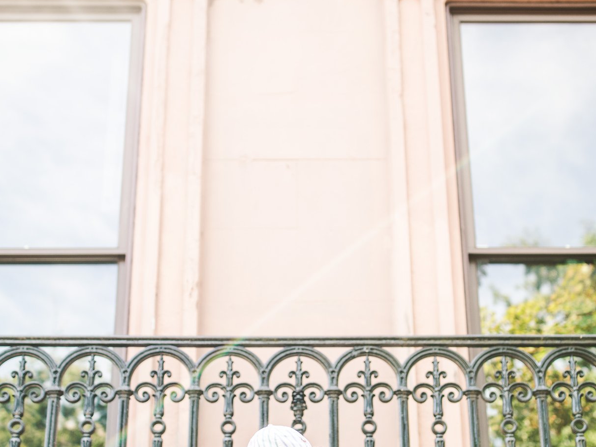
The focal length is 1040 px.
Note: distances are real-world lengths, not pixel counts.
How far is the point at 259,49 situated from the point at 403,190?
152cm

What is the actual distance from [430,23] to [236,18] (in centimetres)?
138

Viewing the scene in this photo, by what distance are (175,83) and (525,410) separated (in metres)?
3.18

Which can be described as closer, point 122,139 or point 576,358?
point 576,358

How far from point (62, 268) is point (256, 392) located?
2.14m

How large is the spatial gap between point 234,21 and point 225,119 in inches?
31.9

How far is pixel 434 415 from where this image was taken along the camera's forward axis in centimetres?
556

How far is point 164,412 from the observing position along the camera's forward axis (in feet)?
19.3

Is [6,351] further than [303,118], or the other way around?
[303,118]

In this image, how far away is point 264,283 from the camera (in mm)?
6636

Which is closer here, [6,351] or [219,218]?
[6,351]

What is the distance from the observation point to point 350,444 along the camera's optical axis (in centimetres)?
614

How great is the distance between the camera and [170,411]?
20.2 ft

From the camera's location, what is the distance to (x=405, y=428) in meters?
5.40

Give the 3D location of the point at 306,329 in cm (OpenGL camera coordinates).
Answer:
(5, -66, -648)

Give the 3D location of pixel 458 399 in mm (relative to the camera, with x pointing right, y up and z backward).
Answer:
(869, -950, -5596)

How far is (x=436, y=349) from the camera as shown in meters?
5.57

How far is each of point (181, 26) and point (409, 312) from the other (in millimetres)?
2644

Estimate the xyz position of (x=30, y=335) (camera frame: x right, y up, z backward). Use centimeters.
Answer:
(-151, -63, -593)

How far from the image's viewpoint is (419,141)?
699 cm

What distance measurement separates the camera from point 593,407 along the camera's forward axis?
6470 millimetres
